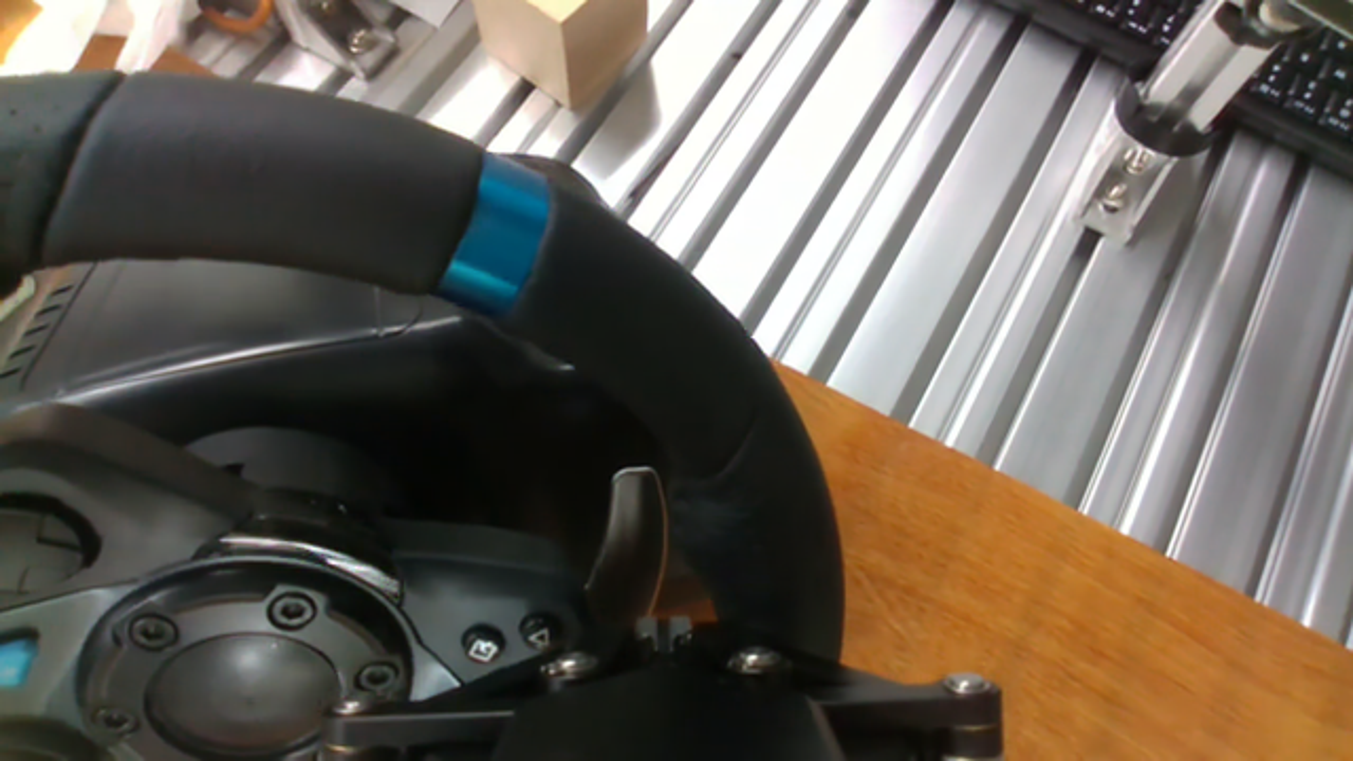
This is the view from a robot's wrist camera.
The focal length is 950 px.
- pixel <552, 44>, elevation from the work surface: 4.1 cm.
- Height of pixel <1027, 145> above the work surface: 0.0 cm.
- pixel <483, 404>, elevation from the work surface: 13.2 cm.
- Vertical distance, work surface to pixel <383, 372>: 14.9 cm.
